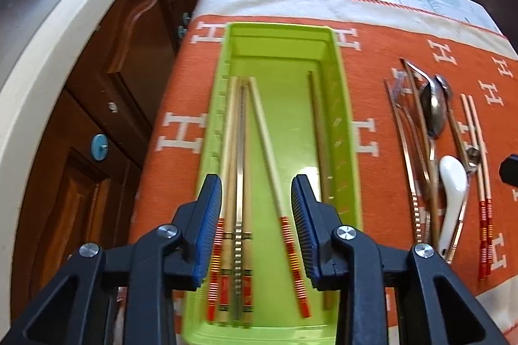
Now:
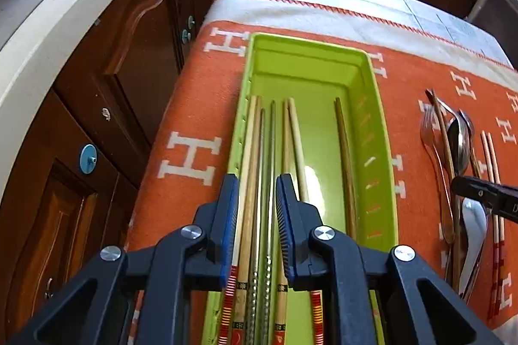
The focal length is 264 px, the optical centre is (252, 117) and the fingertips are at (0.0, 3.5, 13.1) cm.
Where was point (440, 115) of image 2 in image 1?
[412, 81]
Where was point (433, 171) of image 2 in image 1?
[407, 132]
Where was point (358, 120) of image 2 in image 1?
[328, 89]
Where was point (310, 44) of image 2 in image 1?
[283, 27]
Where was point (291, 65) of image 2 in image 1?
[267, 47]
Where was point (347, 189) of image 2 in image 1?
[319, 148]
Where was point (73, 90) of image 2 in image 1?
[82, 88]
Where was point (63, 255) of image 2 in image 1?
[81, 233]
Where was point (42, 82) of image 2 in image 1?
[56, 83]
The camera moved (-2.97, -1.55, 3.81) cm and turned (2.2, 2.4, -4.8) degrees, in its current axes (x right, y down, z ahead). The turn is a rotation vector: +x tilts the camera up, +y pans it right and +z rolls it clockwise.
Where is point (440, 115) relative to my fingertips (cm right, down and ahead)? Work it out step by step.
Same point in image 1: (412, 81)
Lens distortion: too large to triangulate
Depth by eye ≈ 24.6 cm
Right of the camera ≈ 21.5 cm
Down from the camera ≈ -0.2 cm
From the fingertips = (right, down, depth) - fingertips = (21.5, -0.2, 24.6) - (0.0, 3.5, 13.1) = (21.5, -3.7, 11.5) cm
Would the fingertips close on that exact spot? no
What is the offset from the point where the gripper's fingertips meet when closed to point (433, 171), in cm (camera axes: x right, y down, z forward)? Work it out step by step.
Same point in image 1: (407, 132)
Lens distortion: too large to triangulate
Depth by eye ≈ 22.2 cm
Right of the camera ≈ 18.7 cm
Down from the camera ≈ 5.6 cm
From the fingertips = (right, down, depth) - fingertips = (18.7, 5.6, 22.2) - (0.0, 3.5, 13.1) = (18.7, 2.1, 9.1) cm
Would the fingertips close on that exact spot? no
